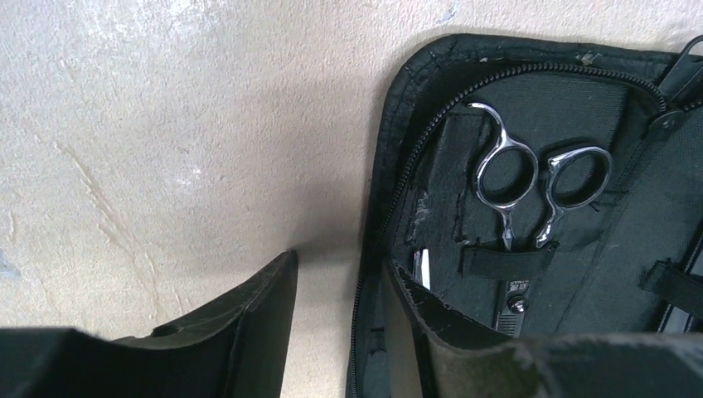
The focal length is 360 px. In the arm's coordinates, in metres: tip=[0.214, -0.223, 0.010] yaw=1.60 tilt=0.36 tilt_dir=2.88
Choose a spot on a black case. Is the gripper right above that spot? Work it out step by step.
Black case: at (611, 97)
Spot straight below the gripper: (337, 254)
Gap right in the image: about 0.096 m
Gap up in the image: about 0.067 m
Image right, in the arm's axes = (cos(yaw), sin(yaw)) = (cos(1.60), sin(1.60)) = (-0.029, 1.000)
Image up, in the arm's axes = (-sin(yaw), cos(yaw)) = (-1.000, -0.029)
Move = gap right * image right + gap up * image up = 0.096 * (-0.029, 1.000) + 0.067 * (-1.000, -0.029) = (-0.070, 0.094) m
Target = tip + move = (0.214, -0.223) + (-0.070, 0.094) = (0.144, -0.129) m
Length of the move = sqrt((-0.070)^2 + 0.094^2) = 0.117 m
Lined up (within 0.02 m)? 0.117 >= 0.02, so no
